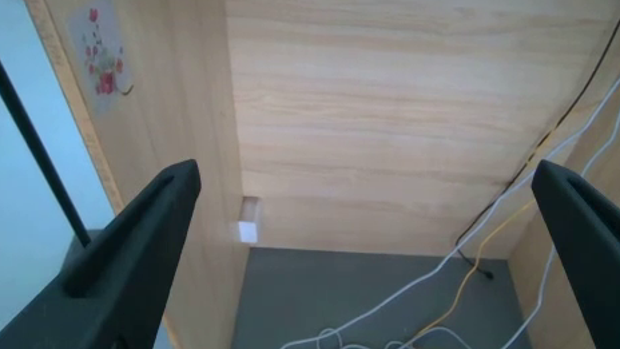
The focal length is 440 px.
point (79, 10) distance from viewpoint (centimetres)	28.8
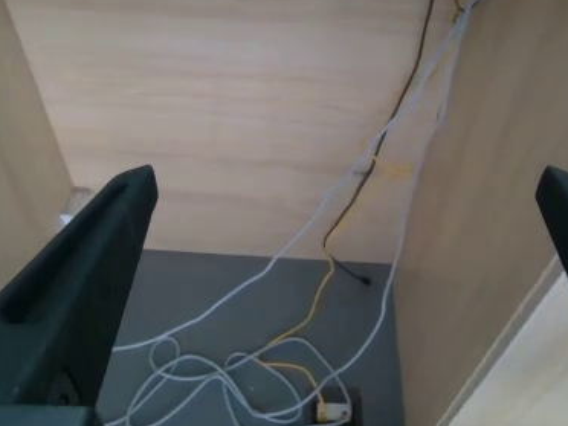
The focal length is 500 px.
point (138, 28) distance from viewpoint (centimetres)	88.4
